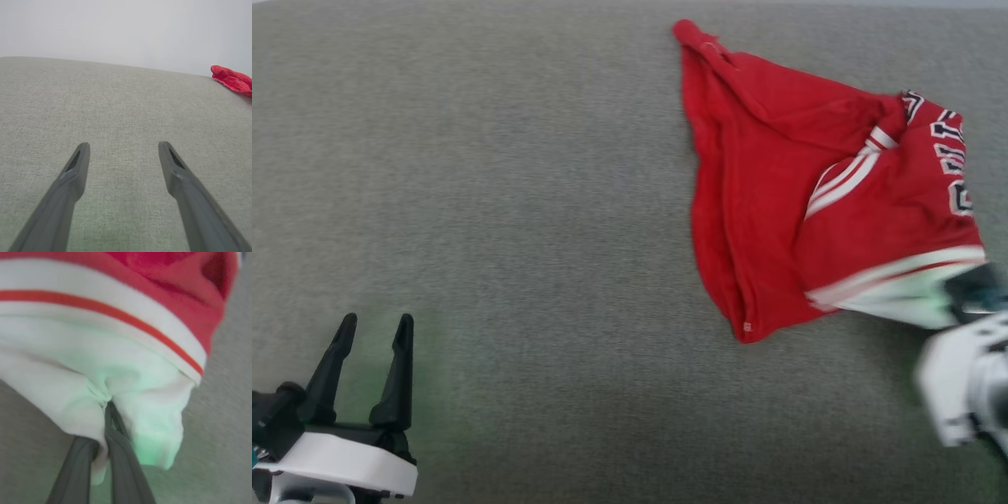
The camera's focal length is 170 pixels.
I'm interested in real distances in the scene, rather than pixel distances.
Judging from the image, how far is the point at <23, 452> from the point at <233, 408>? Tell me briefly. roughly 14.3 cm
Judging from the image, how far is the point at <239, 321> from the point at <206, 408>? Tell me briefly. roughly 8.0 cm
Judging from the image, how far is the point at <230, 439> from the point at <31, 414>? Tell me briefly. roughly 13.5 cm
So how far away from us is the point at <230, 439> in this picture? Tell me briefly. Somewhere near 13.5 cm.
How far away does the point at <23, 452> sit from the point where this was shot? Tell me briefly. The point at <23, 452> sits about 8.2 cm away.
